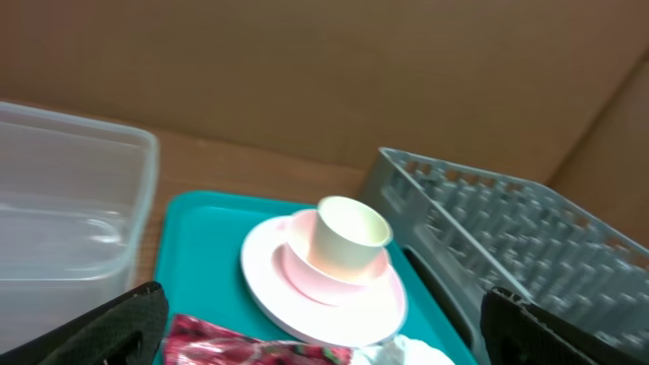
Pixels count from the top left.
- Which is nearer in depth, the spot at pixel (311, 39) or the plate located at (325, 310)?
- The plate located at (325, 310)
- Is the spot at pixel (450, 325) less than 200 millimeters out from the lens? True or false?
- False
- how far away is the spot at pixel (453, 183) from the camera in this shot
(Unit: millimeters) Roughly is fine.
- 666 millimeters
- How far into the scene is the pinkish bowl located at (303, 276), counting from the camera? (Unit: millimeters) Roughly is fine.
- 319 millimeters
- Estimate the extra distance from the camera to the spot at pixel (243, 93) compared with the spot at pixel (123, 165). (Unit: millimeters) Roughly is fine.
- 257 millimeters
